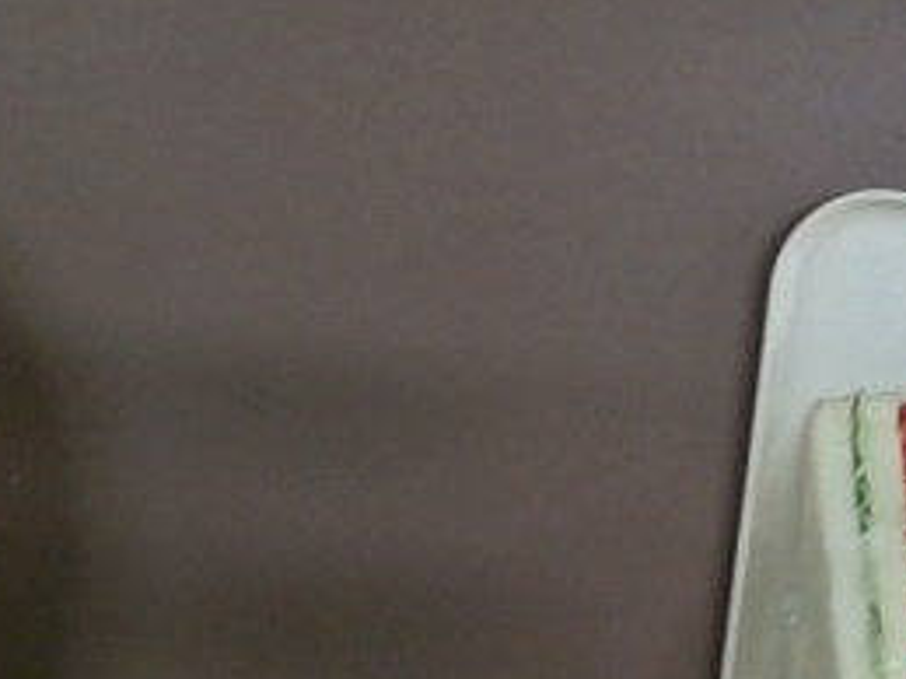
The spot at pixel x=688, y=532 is 0.00 m above the table.
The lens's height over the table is 0.45 m.
